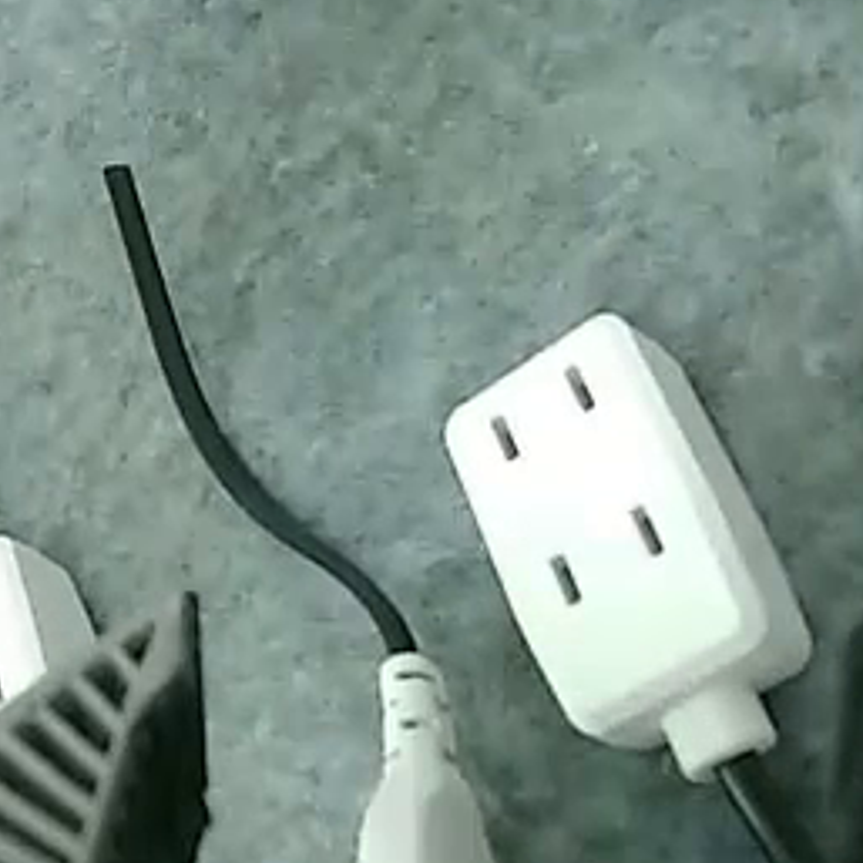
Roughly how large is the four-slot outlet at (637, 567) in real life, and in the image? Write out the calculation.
Actual size ≈ 5.6 cm
Endpoints: (531, 356), (733, 759)
Size in pixels = √((733 - 531)² + (759 - 356)²) = 451 px
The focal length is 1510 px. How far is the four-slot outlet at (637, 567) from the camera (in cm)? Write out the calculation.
Distance = focal length · actual size / size in pixels = 1510 · 5.6 / 451 = 18.7 cm
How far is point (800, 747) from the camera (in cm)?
17.6
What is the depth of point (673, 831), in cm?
18.1
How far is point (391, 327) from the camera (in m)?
0.25
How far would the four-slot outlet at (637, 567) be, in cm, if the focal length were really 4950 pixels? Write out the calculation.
Distance = focal length · actual size / size in pixels = 4950 · 5.6 / 451 = 61.5 cm
